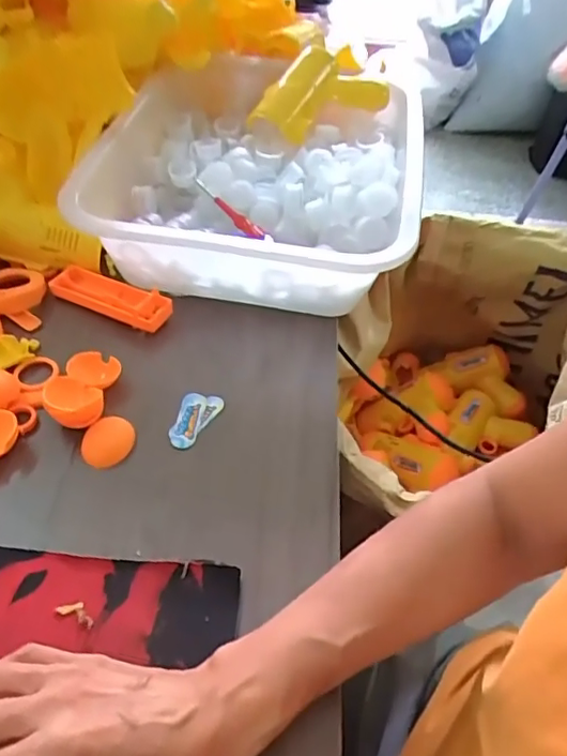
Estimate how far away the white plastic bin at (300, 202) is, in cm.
60.2
